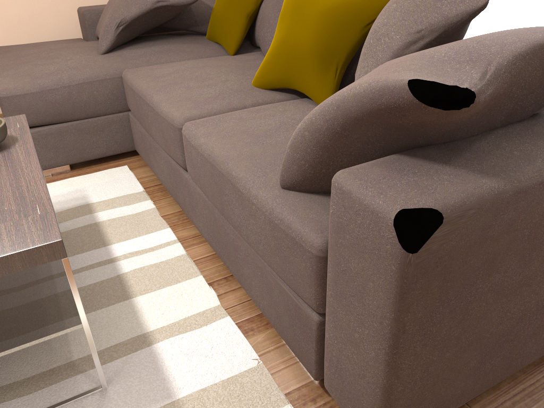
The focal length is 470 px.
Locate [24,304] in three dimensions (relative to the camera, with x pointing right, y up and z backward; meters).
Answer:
(-0.73, -0.30, -1.40)

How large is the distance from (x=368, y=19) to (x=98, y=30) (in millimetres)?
2076

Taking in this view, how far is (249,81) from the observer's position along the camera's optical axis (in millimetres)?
2294

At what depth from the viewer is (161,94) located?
86.9 inches

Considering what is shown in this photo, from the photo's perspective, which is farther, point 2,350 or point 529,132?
point 2,350

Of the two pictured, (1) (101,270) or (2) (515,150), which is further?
(1) (101,270)

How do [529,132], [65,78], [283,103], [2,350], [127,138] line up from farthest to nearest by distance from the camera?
[127,138]
[65,78]
[283,103]
[2,350]
[529,132]

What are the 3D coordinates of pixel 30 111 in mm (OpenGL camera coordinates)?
(-1301, 498, -2533)

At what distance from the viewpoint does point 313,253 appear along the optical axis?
3.84ft

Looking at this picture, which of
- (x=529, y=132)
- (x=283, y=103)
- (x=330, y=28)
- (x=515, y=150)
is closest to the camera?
(x=515, y=150)

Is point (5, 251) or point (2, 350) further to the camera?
point (2, 350)

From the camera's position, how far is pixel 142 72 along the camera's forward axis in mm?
2576

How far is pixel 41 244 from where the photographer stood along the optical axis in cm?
115

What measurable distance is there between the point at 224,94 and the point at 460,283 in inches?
57.9

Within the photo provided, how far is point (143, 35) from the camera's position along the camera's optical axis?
3.41m

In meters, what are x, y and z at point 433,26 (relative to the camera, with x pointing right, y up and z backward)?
(0.47, 0.52, -1.37)

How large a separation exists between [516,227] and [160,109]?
1577 millimetres

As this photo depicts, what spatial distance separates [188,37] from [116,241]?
68.8 inches

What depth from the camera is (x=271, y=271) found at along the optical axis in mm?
1460

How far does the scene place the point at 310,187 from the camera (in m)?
1.32

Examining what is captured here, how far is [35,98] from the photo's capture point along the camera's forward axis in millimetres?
2520

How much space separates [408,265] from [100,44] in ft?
8.58

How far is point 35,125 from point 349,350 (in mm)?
2227
